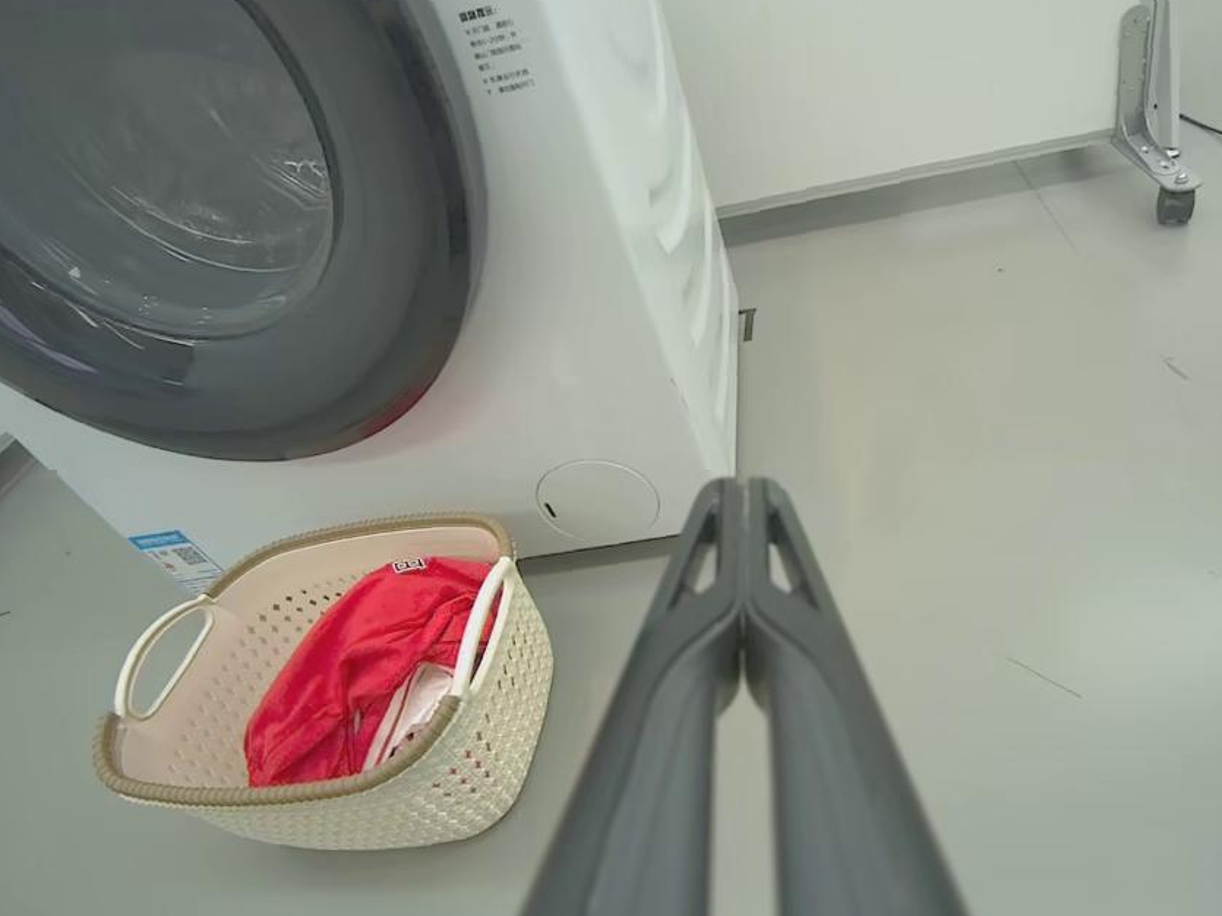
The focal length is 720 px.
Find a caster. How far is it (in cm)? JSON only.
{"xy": [1171, 202], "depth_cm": 85.7}
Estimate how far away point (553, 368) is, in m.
0.520
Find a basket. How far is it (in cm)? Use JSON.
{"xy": [436, 790], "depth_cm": 43.3}
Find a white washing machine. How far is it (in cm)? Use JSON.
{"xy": [248, 158], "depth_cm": 47.1}
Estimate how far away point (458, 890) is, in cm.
47.2
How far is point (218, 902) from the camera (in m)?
0.508
